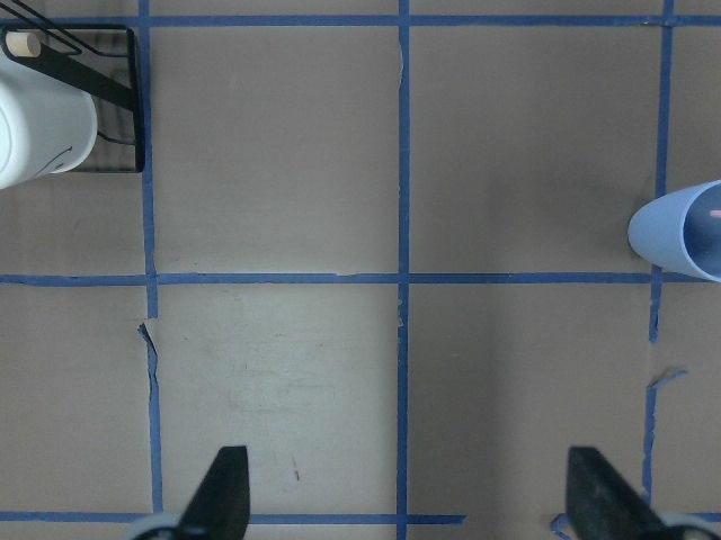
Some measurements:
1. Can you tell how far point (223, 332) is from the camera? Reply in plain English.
The camera is separated from point (223, 332) by 505 mm.
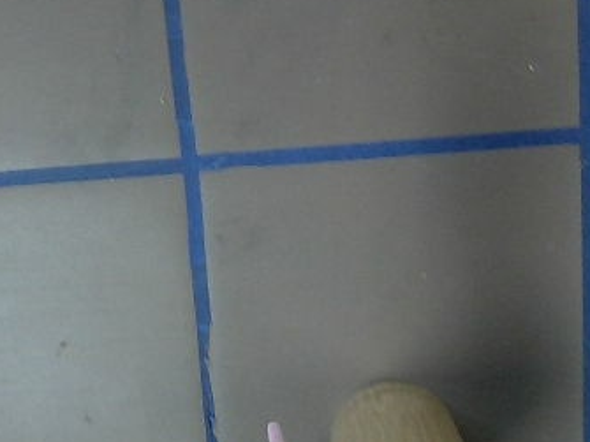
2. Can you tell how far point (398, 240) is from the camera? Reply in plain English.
The camera is separated from point (398, 240) by 506 mm.
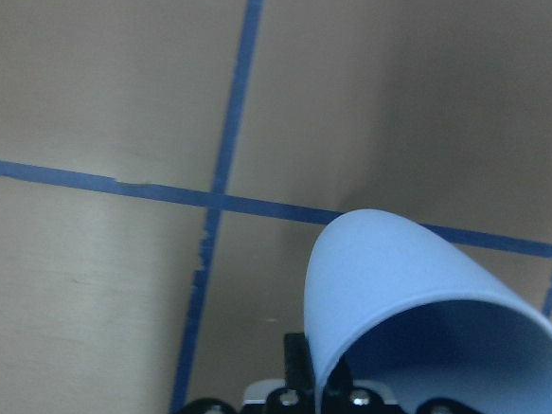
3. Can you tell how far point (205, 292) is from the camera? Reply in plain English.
The camera is separated from point (205, 292) by 291 mm.
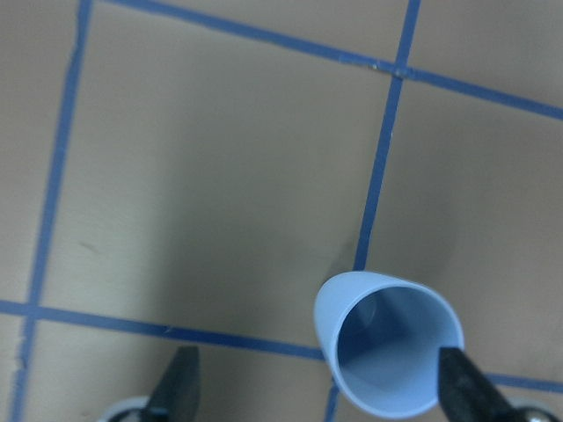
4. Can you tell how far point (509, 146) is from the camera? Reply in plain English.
The camera is separated from point (509, 146) by 415 mm.
